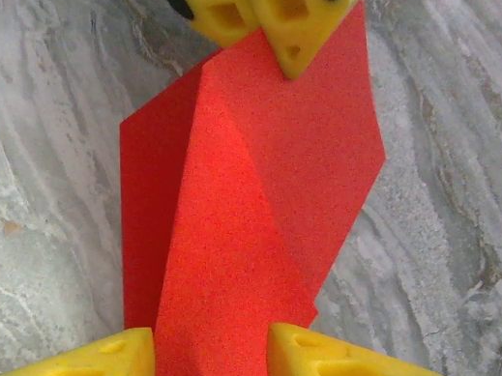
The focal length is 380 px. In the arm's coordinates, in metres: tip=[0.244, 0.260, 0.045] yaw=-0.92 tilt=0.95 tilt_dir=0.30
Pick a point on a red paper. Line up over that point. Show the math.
Red paper: at (251, 166)
Where the gripper would land: (191, 347)
Offset right in the image ≈ 0.012 m
Offset up in the image ≈ 0.050 m
Image right, in the arm's axes = (cos(yaw), sin(yaw)) = (cos(-0.92), sin(-0.92)) = (0.606, -0.796)
Image up, in the arm's axes = (-sin(yaw), cos(yaw)) = (0.796, 0.606)
Move = offset right × image right + offset up × image up = 0.012 × (0.606, -0.796) + 0.050 × (0.796, 0.606) = (0.047, 0.021) m
Target = tip + move = (0.244, 0.260) + (0.047, 0.021) = (0.291, 0.281) m
Distance to move = √(0.047² + 0.021²) = 0.051 m
Lined up before moving (within 0.02 m)? 0.051 ≥ 0.02, so no
